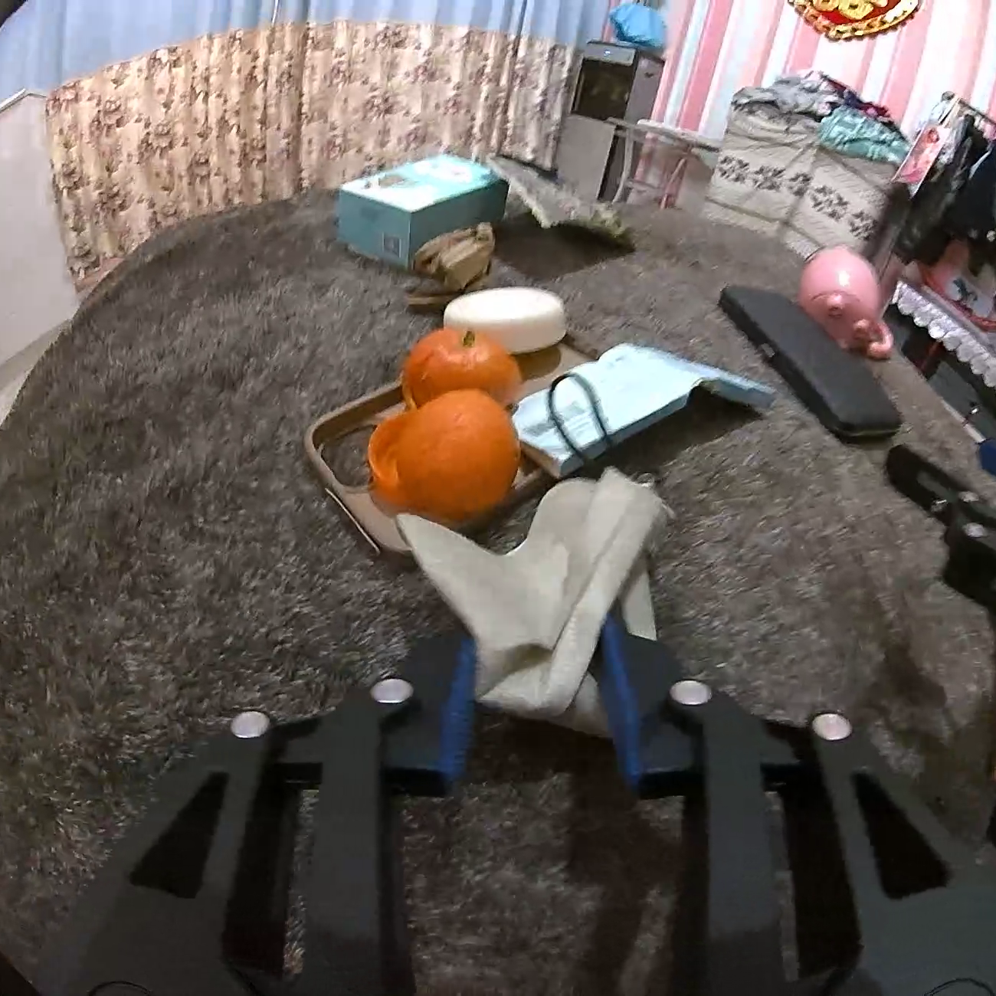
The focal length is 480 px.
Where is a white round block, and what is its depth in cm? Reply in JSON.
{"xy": [524, 319], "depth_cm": 20.7}
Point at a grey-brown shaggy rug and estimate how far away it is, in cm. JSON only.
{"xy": [154, 572], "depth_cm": 12.0}
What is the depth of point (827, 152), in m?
1.277
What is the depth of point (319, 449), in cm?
16.8
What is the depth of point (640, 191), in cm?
229.2
